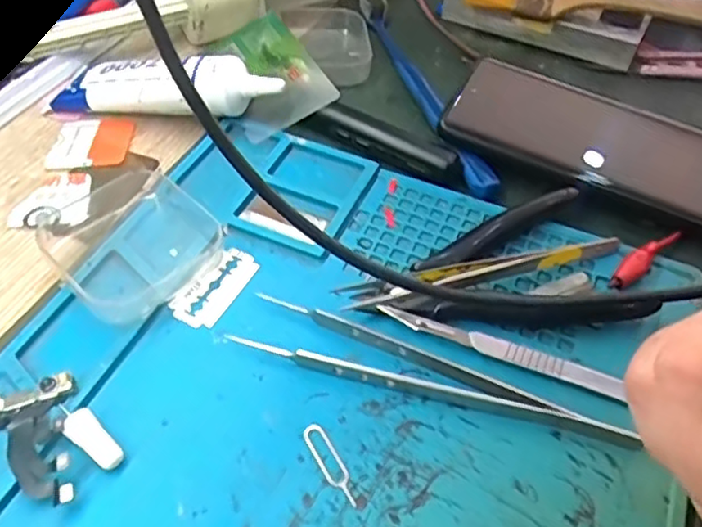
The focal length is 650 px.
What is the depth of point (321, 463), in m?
0.22
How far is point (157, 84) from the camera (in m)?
0.33
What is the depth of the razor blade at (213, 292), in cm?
27.5
